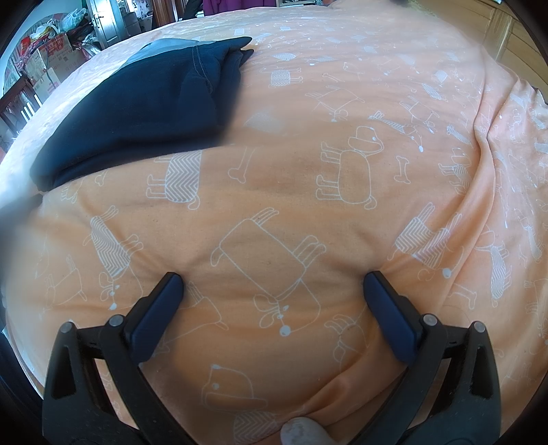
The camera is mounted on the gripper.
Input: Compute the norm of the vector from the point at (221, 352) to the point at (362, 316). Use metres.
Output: About 0.070 m.
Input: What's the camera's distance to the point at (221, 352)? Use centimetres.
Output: About 8.3 cm.
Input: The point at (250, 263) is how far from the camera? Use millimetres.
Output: About 101 mm.
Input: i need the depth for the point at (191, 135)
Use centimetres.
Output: About 14.2 cm.
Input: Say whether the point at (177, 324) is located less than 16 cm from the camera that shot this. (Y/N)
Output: Y.
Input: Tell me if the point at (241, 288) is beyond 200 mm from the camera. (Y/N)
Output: N.
